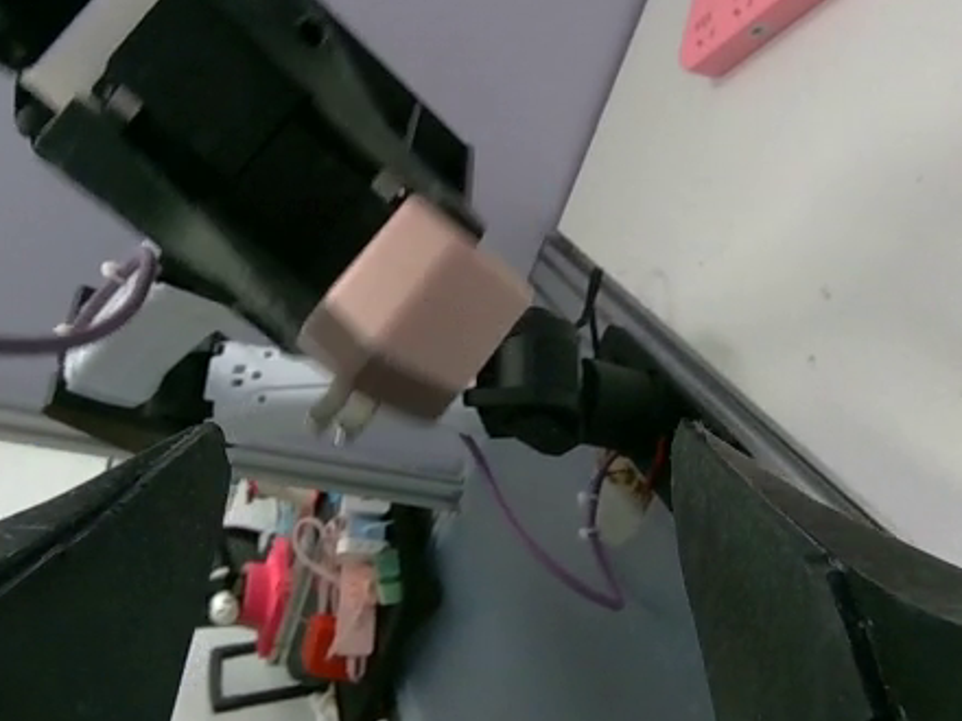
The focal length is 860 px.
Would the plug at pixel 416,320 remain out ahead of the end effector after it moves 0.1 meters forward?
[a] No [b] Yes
a
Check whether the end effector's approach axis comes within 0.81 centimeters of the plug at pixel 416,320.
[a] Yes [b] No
b
